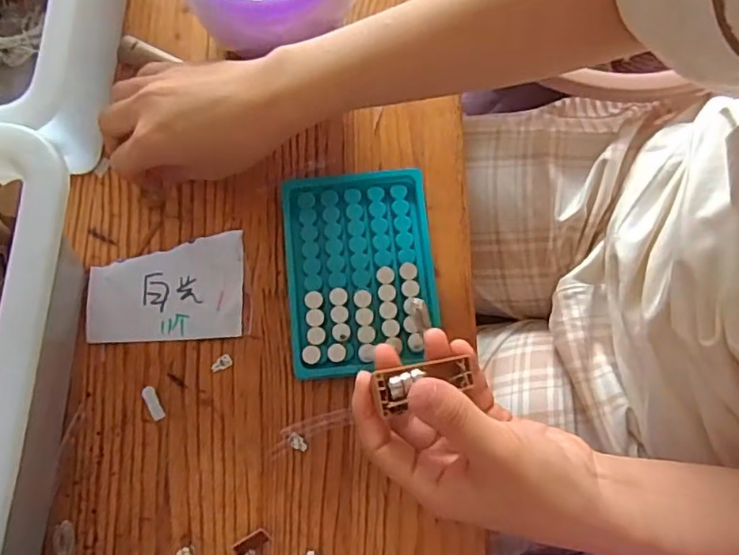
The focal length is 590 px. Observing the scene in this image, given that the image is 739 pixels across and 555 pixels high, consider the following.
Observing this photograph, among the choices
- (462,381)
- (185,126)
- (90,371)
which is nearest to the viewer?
(462,381)

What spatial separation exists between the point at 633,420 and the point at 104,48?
1.427 feet

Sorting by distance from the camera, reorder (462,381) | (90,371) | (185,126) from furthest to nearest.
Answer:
1. (90,371)
2. (185,126)
3. (462,381)

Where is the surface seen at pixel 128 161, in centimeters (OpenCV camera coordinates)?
(-14.0, -6.8, 34.0)

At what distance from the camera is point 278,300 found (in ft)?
1.263

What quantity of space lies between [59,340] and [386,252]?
211mm

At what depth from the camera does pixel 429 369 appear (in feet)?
0.900

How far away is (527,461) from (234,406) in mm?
191

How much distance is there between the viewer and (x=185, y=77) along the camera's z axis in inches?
13.17

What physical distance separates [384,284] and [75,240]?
8.28 inches

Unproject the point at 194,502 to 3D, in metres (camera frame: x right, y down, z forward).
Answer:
(-0.106, 0.136, 0.352)

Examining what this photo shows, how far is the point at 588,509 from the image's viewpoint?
0.818 ft

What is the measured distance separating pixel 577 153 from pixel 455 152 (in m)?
0.099

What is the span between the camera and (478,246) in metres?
0.452

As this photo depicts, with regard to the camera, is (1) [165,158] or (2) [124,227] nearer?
(1) [165,158]

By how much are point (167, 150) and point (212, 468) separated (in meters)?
0.192

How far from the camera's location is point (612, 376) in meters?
0.404

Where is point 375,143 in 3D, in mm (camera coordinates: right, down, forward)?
(4, -95, 415)

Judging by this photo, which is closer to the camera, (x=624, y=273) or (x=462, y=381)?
(x=462, y=381)

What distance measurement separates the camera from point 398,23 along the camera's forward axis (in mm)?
313

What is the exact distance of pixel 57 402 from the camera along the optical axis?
0.354m

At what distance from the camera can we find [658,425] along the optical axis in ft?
1.264

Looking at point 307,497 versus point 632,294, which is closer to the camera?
point 307,497
